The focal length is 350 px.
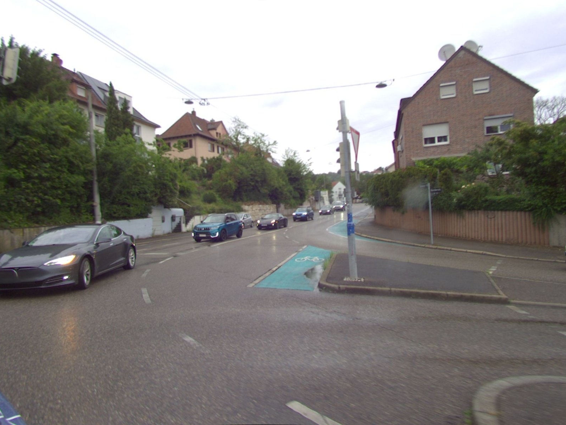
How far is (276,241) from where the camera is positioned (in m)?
23.5

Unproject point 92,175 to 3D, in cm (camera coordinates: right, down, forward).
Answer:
(-1137, -213, 2048)

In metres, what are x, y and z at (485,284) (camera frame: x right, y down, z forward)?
(4.83, 1.67, 8.74)

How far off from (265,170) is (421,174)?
31.5 meters

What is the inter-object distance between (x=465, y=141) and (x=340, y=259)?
19.1 m

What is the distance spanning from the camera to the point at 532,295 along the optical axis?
26.4 ft

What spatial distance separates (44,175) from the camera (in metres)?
18.1

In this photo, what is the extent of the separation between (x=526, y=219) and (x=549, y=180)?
2052mm

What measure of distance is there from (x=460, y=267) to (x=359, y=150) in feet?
22.9

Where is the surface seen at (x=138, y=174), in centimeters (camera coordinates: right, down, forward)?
(-991, -251, 2362)

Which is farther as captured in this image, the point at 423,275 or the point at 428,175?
the point at 428,175

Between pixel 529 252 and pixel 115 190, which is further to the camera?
pixel 115 190

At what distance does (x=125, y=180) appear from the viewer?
24681mm

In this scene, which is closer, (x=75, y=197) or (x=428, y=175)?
(x=75, y=197)

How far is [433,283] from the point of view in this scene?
873 centimetres

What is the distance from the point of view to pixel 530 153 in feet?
53.4

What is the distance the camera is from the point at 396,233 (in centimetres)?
2595

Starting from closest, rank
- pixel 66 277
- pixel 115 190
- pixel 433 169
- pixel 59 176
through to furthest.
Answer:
pixel 66 277 → pixel 59 176 → pixel 115 190 → pixel 433 169

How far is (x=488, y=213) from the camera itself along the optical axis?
19.0m

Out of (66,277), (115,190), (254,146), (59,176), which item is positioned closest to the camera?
(66,277)

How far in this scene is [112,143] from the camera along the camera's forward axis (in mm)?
28760

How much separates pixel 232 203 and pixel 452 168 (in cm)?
2707

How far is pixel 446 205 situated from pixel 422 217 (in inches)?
101
